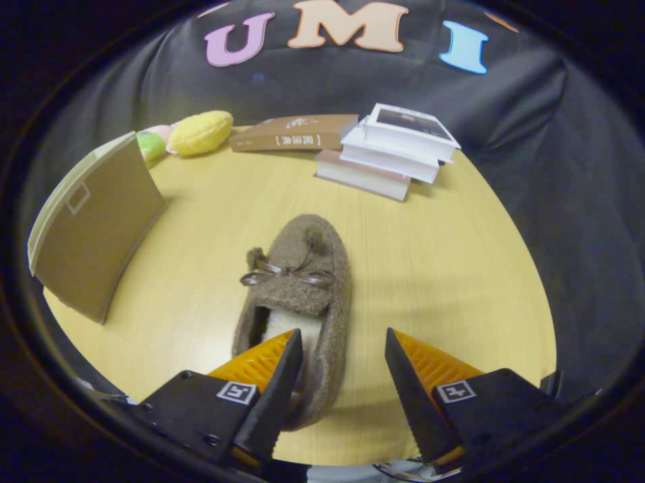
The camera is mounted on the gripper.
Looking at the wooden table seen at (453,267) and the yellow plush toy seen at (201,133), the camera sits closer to the wooden table.
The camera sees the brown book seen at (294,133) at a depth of 36.4 cm.
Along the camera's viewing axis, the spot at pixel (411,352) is 10.3 cm out.
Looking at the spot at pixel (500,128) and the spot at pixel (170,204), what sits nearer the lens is the spot at pixel (170,204).
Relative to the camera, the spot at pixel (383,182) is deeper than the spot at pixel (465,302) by 12.1 cm.
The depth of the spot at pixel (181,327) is 19.9 cm.
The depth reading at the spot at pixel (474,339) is 17.5 cm.
